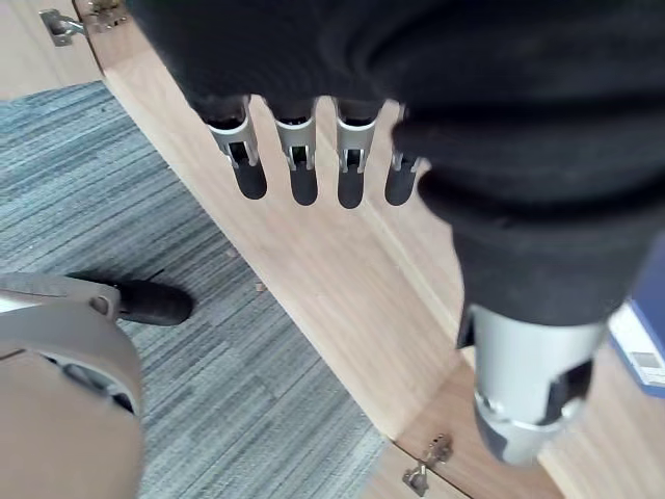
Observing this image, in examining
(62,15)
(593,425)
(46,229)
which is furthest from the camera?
(46,229)

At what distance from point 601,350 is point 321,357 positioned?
1.517 feet

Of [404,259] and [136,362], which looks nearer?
[404,259]

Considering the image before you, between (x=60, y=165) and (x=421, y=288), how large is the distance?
2.019 ft

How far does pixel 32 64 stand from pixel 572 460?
0.728 m

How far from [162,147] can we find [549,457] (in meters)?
0.642

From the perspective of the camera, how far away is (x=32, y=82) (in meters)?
0.442

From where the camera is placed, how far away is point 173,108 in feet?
1.716

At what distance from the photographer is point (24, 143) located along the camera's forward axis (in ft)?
1.616

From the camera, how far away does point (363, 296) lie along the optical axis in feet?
2.008

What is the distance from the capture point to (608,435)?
0.768ft

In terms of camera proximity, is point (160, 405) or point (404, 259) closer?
point (404, 259)

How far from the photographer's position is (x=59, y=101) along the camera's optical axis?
1.703 ft

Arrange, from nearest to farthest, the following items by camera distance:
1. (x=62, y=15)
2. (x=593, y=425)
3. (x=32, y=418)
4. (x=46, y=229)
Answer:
(x=32, y=418) → (x=593, y=425) → (x=62, y=15) → (x=46, y=229)

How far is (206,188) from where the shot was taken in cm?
54.0

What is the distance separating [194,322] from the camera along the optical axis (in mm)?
550

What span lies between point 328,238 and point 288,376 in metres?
0.273

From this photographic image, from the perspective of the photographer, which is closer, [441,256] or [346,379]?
[441,256]

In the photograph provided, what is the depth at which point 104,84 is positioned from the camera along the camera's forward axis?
21.57 inches

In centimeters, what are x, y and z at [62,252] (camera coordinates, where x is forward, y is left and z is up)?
(49.4, 43.8, 1.2)

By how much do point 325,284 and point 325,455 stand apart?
0.328m

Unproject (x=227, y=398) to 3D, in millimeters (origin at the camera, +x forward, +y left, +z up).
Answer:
(552, 201, -243)

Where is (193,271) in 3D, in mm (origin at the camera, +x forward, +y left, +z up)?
(561, 264, -22)
